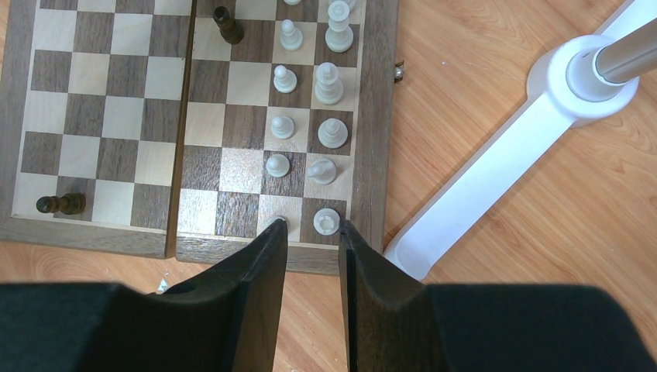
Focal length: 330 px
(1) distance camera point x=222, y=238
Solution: around 23.2 centimetres
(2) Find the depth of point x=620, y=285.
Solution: around 23.8 centimetres
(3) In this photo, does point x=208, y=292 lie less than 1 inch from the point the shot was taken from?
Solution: no
